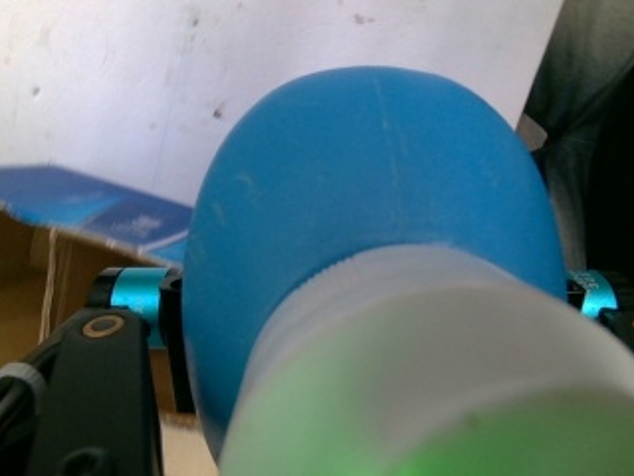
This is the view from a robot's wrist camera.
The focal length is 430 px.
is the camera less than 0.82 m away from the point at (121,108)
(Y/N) Y
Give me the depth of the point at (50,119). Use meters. about 0.363 m
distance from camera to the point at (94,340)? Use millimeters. about 83 mm
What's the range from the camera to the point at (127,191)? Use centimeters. about 36.2 cm
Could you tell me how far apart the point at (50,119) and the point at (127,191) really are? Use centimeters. about 9.2 cm
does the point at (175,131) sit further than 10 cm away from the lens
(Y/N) Y
